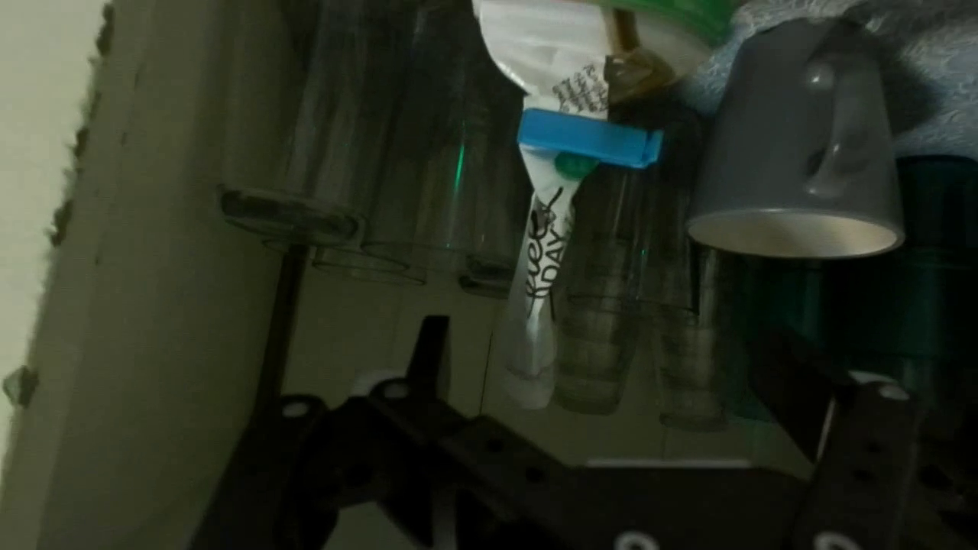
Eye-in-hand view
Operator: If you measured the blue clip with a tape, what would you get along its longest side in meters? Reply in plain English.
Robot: 0.055 metres, roughly.
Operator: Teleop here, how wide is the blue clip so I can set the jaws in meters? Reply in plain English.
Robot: I'd put it at 0.016 metres.
